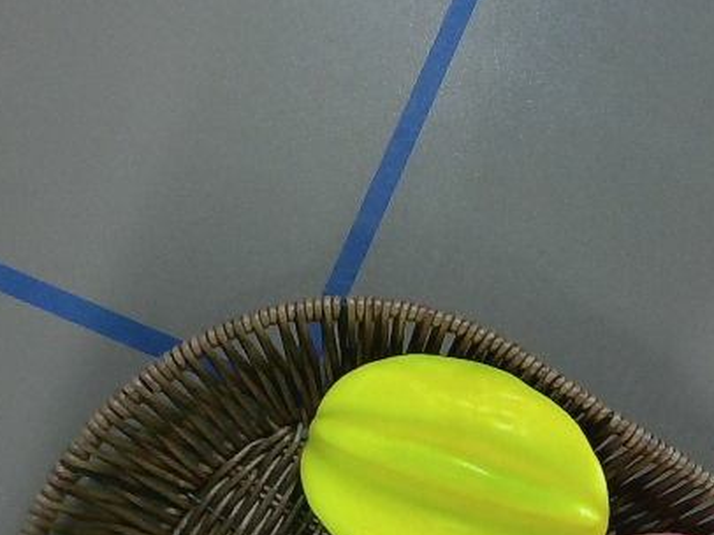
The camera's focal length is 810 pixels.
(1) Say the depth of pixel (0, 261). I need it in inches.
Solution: 13.2 inches
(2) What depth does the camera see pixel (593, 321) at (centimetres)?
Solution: 33.2 centimetres
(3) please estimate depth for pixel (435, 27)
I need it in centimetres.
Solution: 34.7 centimetres
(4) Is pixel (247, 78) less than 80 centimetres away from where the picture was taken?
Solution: Yes
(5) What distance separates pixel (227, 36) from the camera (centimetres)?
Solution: 34.7 centimetres
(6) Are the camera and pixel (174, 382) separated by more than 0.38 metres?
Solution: No
